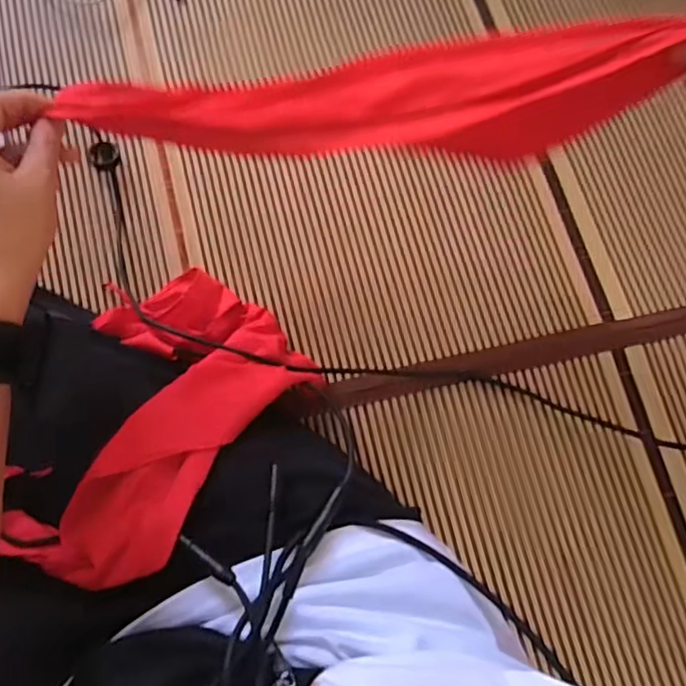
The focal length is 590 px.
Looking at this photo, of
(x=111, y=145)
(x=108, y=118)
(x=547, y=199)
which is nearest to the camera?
(x=108, y=118)

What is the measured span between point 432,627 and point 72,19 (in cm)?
65.2

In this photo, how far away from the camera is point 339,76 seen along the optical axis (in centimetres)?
41.5

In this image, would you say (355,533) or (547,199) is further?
(547,199)

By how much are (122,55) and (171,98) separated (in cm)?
26.7

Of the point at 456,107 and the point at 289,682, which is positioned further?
the point at 456,107

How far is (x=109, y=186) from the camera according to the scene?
1.805ft

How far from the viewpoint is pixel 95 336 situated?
47.6cm

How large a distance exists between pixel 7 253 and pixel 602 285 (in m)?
0.572

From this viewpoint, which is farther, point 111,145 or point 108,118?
point 111,145

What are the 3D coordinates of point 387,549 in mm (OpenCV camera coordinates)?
(20, 138, 442)

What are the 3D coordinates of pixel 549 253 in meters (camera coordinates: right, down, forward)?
(0.194, -0.099, 0.656)

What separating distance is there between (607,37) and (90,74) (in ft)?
1.549

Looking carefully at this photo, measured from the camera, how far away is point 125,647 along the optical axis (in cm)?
41.0

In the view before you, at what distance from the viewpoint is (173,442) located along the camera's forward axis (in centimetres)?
41.9

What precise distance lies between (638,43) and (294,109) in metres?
0.211

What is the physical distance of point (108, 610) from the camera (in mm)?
407

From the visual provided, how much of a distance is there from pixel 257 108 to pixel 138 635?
1.244ft

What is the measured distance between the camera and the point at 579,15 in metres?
0.721

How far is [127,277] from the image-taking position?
55.2cm

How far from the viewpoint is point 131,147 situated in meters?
0.556

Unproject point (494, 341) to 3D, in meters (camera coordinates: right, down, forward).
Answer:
(0.148, -0.010, 0.698)

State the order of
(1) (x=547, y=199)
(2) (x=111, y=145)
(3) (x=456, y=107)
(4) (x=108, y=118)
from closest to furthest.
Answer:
(4) (x=108, y=118) → (3) (x=456, y=107) → (2) (x=111, y=145) → (1) (x=547, y=199)
